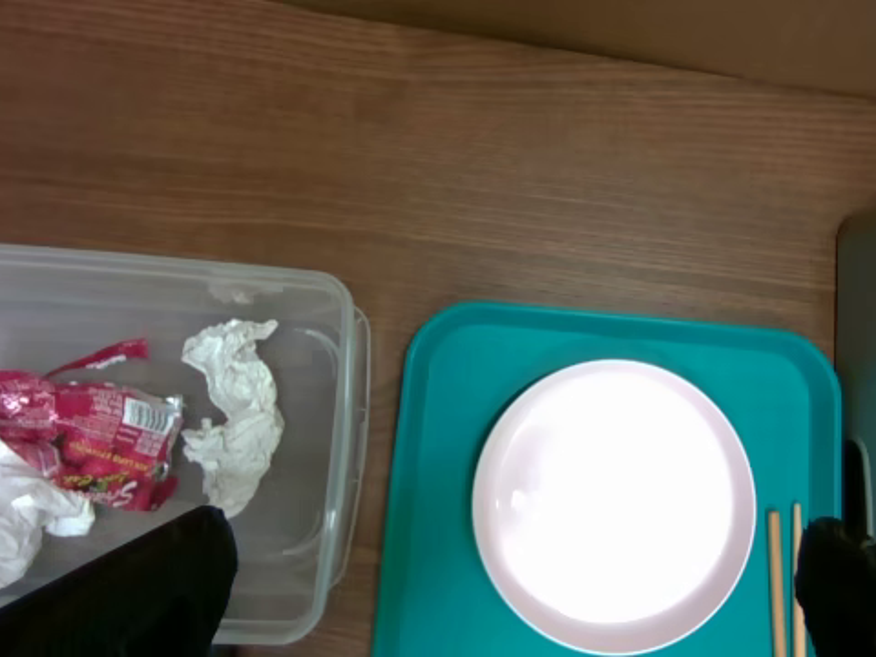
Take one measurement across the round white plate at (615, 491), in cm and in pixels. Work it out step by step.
Actual size: about 18.5 cm
Edges: (473, 507), (754, 507)
Apparent size = 754 - 473 = 281 px
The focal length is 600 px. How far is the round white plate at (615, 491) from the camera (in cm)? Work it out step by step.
Depth = focal length * actual size / apparent size = 600 * 18.5 / 281 = 39.5 cm
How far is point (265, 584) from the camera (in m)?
0.378
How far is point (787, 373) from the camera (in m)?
0.426
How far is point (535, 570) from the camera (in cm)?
38.8
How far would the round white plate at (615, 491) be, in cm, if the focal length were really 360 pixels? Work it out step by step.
Depth = focal length * actual size / apparent size = 360 * 18.5 / 281 = 23.7 cm
